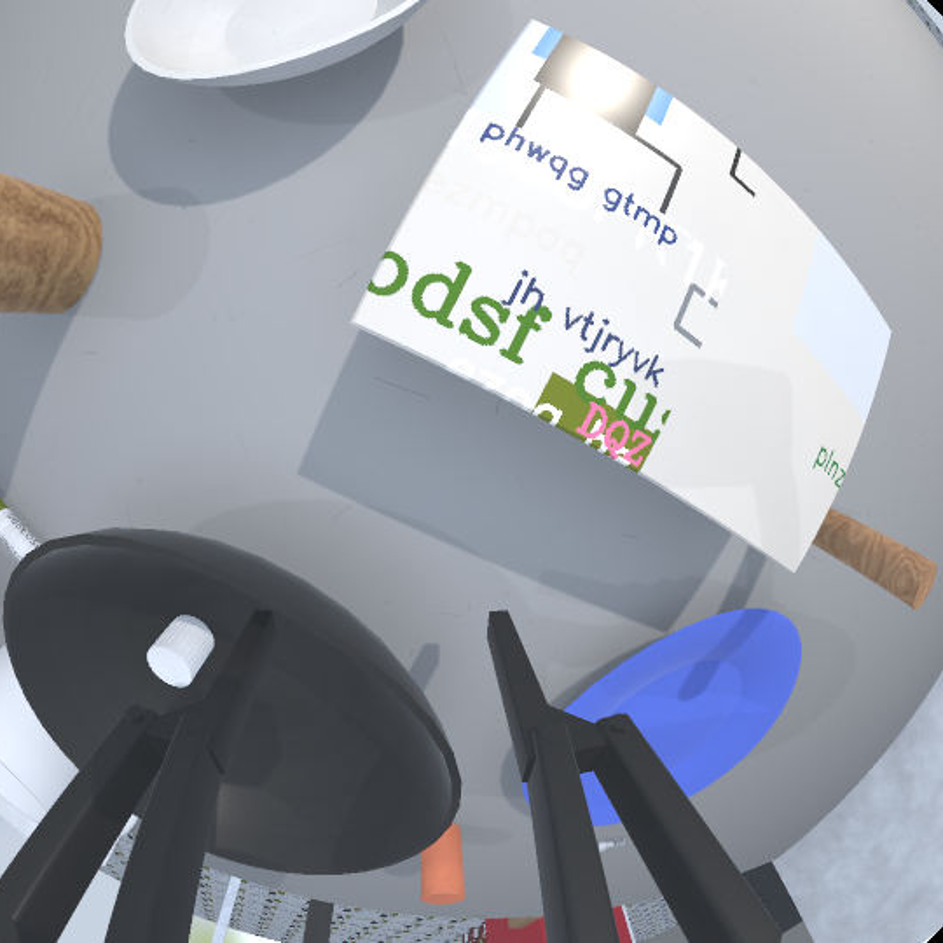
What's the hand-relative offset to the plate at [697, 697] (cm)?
15.8 cm to the right, then 8.8 cm down, then 2.4 cm forward.
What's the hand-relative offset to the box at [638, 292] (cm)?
6.2 cm to the right, then 9.2 cm up, then 0.9 cm back.
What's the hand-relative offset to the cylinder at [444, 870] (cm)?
2.4 cm to the right, then 18.6 cm down, then 0.8 cm back.
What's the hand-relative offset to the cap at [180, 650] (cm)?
8.1 cm to the left, then 2.8 cm down, then 1.3 cm forward.
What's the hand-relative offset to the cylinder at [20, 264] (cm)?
11.8 cm to the left, then 11.8 cm up, then 0.4 cm forward.
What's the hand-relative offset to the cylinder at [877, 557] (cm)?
16.4 cm to the right, then 2.6 cm up, then 3.3 cm back.
